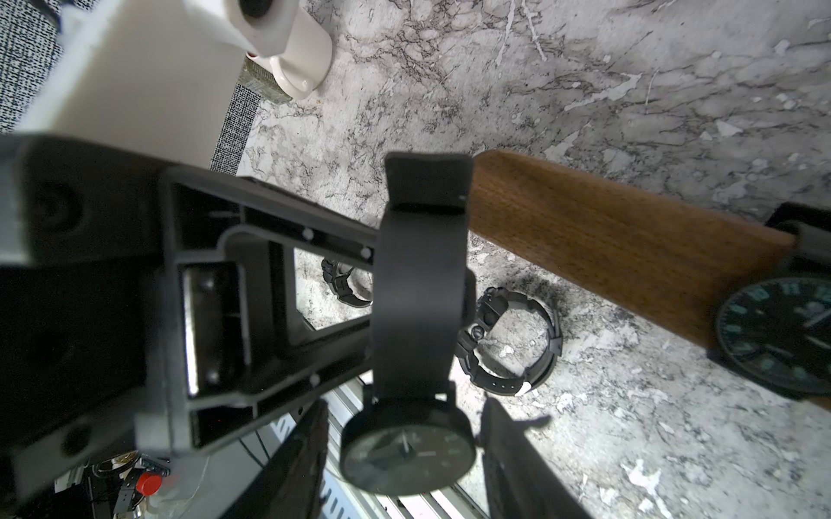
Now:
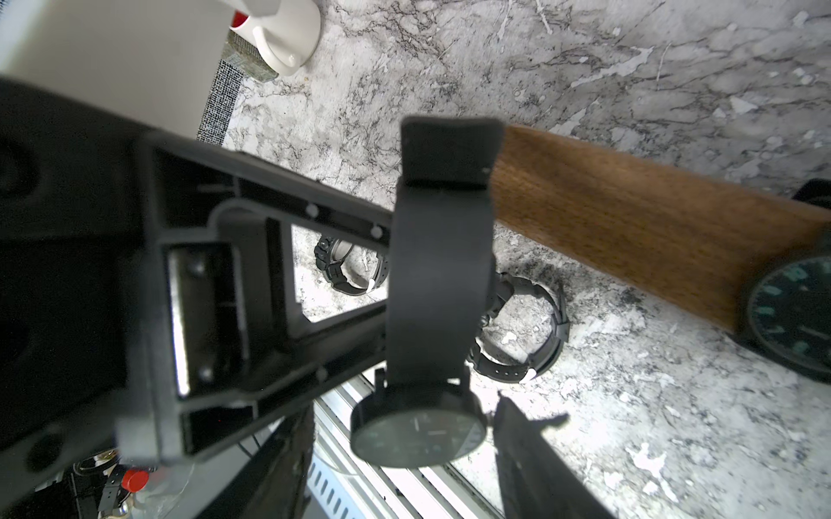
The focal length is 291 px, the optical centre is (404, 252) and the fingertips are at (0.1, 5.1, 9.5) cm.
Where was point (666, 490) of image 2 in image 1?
[661, 508]
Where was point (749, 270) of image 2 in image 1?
[718, 289]
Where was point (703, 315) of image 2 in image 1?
[679, 331]
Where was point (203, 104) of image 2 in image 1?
[221, 127]
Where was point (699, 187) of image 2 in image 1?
[670, 210]
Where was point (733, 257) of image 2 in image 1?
[703, 277]
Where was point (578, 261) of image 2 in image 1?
[564, 278]
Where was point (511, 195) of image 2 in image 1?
[501, 215]
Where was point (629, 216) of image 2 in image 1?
[608, 237]
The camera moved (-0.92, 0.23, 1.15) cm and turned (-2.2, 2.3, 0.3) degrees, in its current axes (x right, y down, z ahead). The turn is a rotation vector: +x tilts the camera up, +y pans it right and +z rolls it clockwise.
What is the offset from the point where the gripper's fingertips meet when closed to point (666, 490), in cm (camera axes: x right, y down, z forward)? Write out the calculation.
In image 1: (661, 508)
Lens distortion: small
Corrected for the turn = (661, 508) rotated by (2.2, -2.3, -0.3) degrees = (635, 480)
Disparity in x = 635 - 666 = -31 px
Pixels from centre = 635 - 404 = 231 px
Depth = (focal length × move right - pixels from centre × move ahead) / disparity = (291 × (-0.92) - 231 × 1.15) / (-31) = (-267.72 - 265.65) / (-31) = -533.37 / (-31) = 17.2 cm
Right of the camera ≈ 15.5 cm
Down from the camera ≈ 13.2 cm
Offset = (right, down, depth) - fingertips = (15.5, 13.2, 17.2) - (0.1, 5.1, 9.5) = (15.4, 8.1, 7.7) cm
Between the fingers? no
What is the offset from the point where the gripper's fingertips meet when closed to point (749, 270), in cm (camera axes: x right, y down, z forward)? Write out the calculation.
In image 1: (718, 289)
Lens distortion: small
Corrected for the turn = (718, 289) rotated by (2.2, -2.3, -0.3) degrees = (693, 275)
Disparity in x = 693 - 749 = -56 px
Pixels from centre = 693 - 404 = 289 px
Depth = (focal length × move right - pixels from centre × move ahead) / disparity = (291 × (-0.92) - 289 × 1.15) / (-56) = (-267.72 - 332.35) / (-56) = -600.07 / (-56) = 10.7 cm
Right of the camera = (x - centre x) × depth / focal length = (749 - 404) × 10.7 / 291 = 12.7 cm
Down from the camera = (y - centre y) × depth / focal length = (270 - 252) × 10.7 / 291 = 0.7 cm
Offset = (right, down, depth) - fingertips = (12.7, 0.7, 10.7) - (0.1, 5.1, 9.5) = (12.6, -4.4, 1.2) cm
Between the fingers? no
